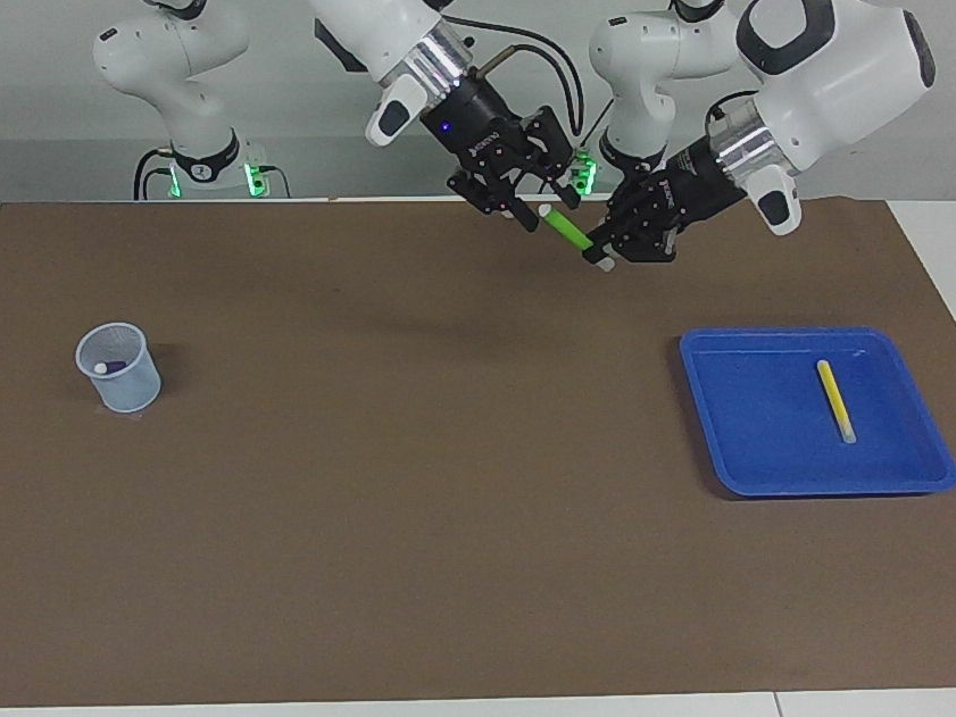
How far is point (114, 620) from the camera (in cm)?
82.7
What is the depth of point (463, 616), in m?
0.84
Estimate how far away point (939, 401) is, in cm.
101.7
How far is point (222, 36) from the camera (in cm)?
112.3
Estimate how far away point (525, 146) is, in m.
0.69
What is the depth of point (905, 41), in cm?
56.7
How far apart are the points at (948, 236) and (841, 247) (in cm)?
20.6
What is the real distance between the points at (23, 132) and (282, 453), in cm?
142.2
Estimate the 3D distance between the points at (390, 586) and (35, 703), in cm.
40.9
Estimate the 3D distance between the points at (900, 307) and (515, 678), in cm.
86.0
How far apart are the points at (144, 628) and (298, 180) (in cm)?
143.1
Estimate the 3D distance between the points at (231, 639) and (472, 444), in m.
0.39
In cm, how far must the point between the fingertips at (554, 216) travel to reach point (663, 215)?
11.1
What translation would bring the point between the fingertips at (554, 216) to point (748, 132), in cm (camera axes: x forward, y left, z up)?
-10.0, -16.2, 6.1
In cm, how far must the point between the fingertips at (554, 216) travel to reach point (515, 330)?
35.7
